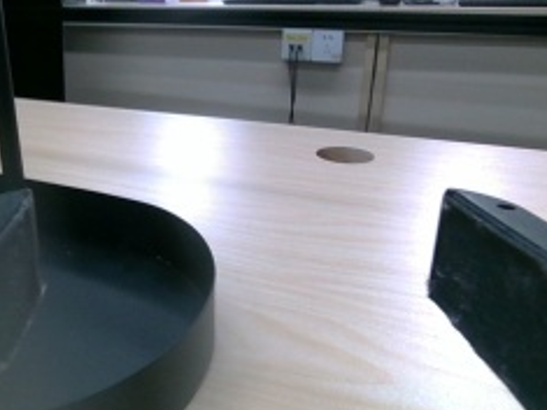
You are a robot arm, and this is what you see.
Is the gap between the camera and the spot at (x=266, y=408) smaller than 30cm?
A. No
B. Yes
B
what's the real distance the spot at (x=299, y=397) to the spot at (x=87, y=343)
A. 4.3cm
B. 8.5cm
B
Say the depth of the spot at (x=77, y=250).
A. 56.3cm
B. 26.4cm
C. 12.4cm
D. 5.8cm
B
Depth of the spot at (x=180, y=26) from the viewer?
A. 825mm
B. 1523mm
B
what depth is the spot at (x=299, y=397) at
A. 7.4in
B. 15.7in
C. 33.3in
A
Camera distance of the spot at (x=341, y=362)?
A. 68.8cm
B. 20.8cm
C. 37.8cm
B
